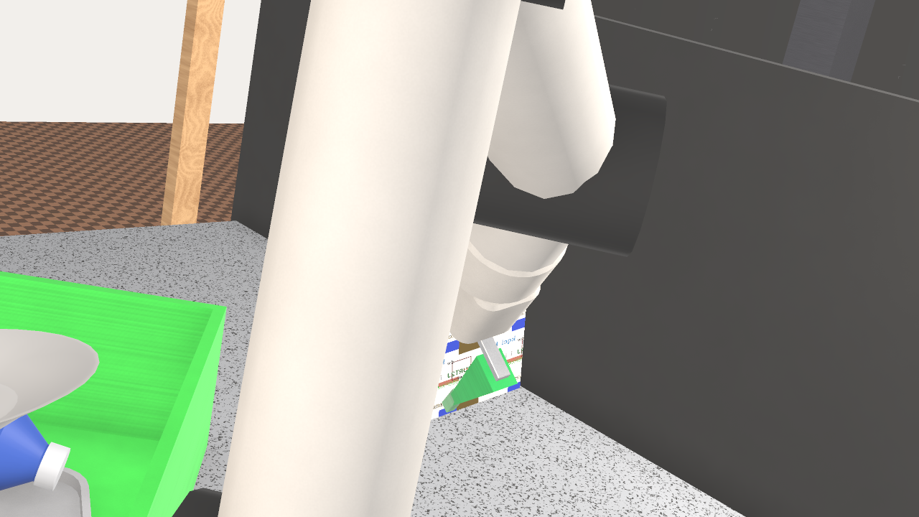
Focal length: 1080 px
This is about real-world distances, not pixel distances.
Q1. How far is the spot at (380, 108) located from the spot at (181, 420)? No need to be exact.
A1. That's roughly 0.38 metres.

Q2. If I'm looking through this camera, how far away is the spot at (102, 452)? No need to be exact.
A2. Close to 0.82 metres.

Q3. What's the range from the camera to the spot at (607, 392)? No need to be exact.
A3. It's 1.02 metres away.

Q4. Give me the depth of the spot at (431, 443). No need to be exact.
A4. That's 0.94 metres.

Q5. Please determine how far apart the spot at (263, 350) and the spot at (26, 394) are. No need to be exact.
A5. It comes to 0.36 metres.

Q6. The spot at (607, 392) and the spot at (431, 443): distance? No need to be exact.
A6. I get 0.19 metres.

